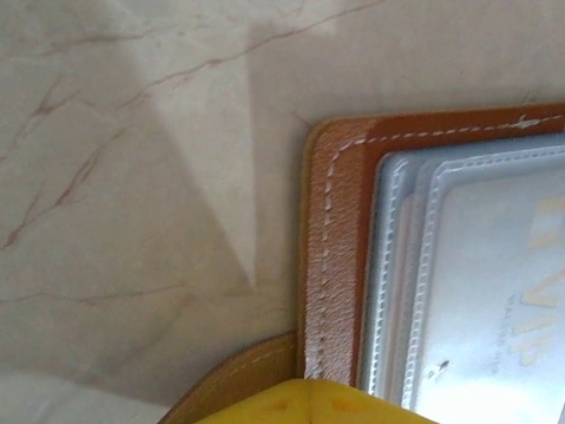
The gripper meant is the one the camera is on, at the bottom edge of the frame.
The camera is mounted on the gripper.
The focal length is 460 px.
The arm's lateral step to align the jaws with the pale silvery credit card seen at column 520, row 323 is 2 inches right.
